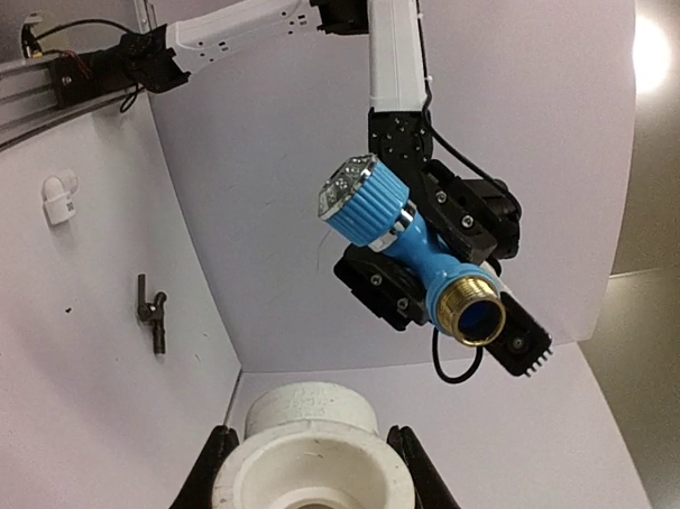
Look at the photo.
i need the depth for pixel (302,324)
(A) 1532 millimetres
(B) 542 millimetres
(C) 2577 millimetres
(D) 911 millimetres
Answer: D
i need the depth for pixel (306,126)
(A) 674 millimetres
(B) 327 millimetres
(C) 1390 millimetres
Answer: A
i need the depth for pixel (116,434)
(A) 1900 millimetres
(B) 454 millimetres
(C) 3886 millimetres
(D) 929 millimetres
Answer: B
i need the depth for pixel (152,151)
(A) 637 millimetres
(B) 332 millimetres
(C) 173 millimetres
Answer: A
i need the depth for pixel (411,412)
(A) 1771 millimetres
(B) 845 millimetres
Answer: B
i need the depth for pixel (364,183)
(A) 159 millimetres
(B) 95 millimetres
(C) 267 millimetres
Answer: A
